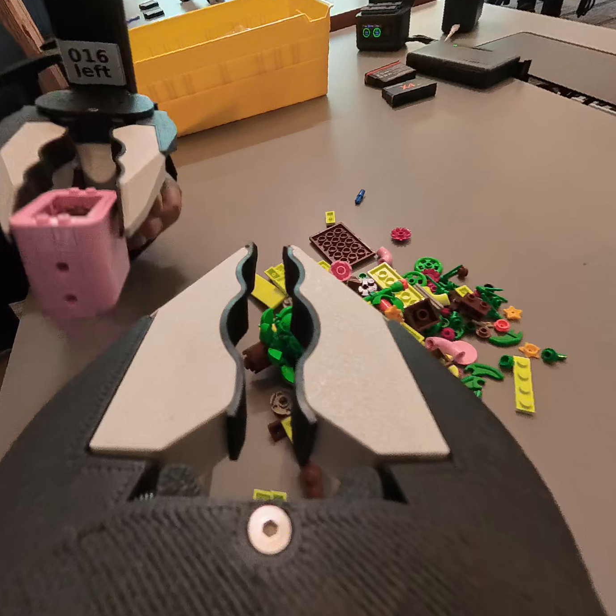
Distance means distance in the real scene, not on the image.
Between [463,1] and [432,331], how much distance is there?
0.585 m

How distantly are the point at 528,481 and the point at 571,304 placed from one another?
219mm

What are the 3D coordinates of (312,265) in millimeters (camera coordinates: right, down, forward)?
(1, -14, 118)

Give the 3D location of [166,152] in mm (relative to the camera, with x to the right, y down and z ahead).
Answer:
(-82, -91, 194)

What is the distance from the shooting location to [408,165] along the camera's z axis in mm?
358

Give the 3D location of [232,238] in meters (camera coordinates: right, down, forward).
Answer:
(-0.071, -0.065, 0.322)

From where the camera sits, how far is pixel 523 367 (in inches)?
8.51

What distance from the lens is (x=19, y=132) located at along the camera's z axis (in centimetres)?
17.7

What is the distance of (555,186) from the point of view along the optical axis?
313mm

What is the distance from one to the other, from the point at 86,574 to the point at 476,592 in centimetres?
4.8

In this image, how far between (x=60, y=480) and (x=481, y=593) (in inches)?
2.45

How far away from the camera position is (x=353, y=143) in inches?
15.72

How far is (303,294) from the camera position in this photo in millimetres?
104

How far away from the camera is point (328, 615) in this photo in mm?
46

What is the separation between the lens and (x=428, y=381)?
8.2 cm

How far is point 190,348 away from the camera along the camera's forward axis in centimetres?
8.3

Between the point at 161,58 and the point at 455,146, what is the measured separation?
0.342 meters

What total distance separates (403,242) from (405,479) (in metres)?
0.250
